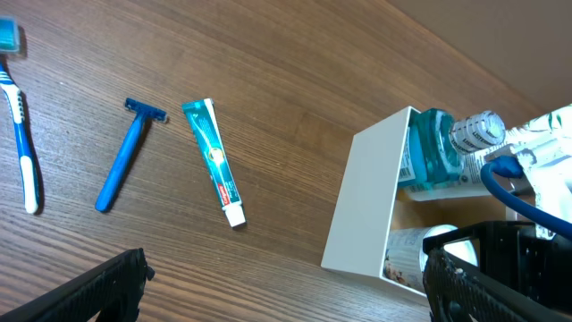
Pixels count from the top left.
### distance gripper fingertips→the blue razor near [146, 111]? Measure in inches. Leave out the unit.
10.1

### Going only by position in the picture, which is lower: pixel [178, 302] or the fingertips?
pixel [178, 302]

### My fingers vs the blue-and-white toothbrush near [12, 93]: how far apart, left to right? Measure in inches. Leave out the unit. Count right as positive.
-9.5

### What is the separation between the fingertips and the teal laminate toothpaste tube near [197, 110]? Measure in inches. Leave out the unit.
10.1

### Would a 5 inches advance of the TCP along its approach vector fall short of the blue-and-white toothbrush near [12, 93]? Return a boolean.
true

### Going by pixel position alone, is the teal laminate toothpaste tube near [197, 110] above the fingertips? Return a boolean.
true

